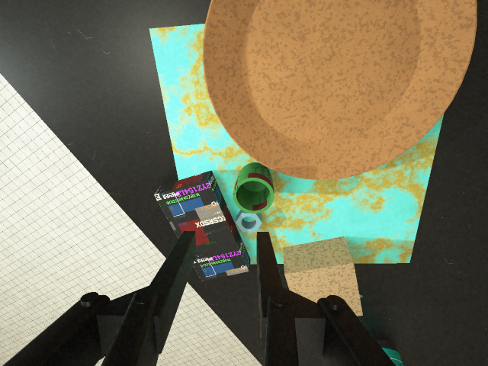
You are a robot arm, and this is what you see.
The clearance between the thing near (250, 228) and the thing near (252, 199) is 2.3 cm.
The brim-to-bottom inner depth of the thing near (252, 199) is 4.4 cm.
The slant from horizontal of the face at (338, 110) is 0 deg.
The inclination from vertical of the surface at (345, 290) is 90 deg.
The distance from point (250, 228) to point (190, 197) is 9.5 cm.
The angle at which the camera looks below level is 63 deg.
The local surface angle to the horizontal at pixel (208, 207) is 0 deg.
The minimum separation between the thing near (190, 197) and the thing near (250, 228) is 0.7 cm.
